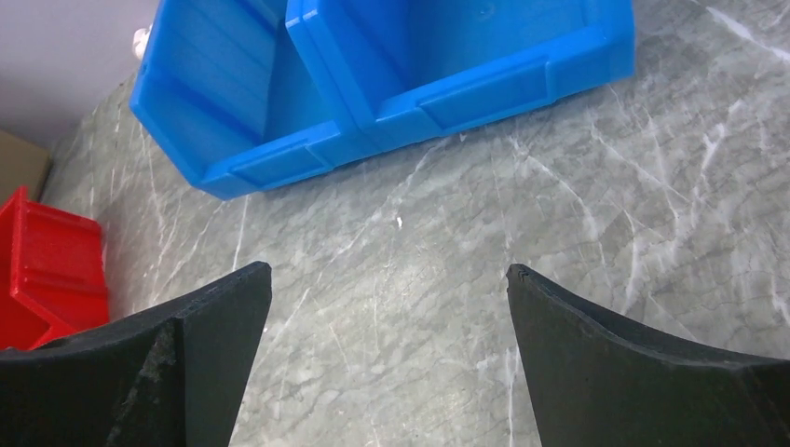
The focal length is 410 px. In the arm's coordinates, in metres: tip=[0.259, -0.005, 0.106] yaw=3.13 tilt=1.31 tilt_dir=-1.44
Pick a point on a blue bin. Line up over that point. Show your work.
Blue bin: pixel (429, 67)
Spot straight below the gripper: (474, 315)
Gap right in the image: about -0.020 m
Gap up in the image: about 0.189 m
Image right, in the arm's axes = (cos(yaw), sin(yaw)) = (cos(3.13), sin(3.13)) = (-1.000, 0.012)
Image up, in the arm's axes = (-sin(yaw), cos(yaw)) = (-0.012, -1.000)
Move = gap right * image right + gap up * image up = -0.020 * (-1.000, 0.012) + 0.189 * (-0.012, -1.000) = (0.018, -0.189) m
Target = tip + move = (0.259, -0.005) + (0.018, -0.189) = (0.277, -0.194) m
Length of the move = sqrt(0.018^2 + (-0.189)^2) = 0.190 m
Already lined up (within 0.02 m)? 0.190 >= 0.02, so no
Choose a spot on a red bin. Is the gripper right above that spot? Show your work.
Red bin: pixel (53, 289)
Spot straight below the gripper: (474, 315)
Gap right in the image: about -0.371 m
Gap up in the image: about 0.044 m
Image right, in the arm's axes = (cos(yaw), sin(yaw)) = (cos(3.13), sin(3.13)) = (-1.000, 0.012)
Image up, in the arm's axes = (-sin(yaw), cos(yaw)) = (-0.012, -1.000)
Move = gap right * image right + gap up * image up = -0.371 * (-1.000, 0.012) + 0.044 * (-0.012, -1.000) = (0.370, -0.048) m
Target = tip + move = (0.259, -0.005) + (0.370, -0.048) = (0.629, -0.053) m
Length of the move = sqrt(0.370^2 + (-0.048)^2) = 0.373 m
Lined up (within 0.02 m)? 0.373 >= 0.02, so no
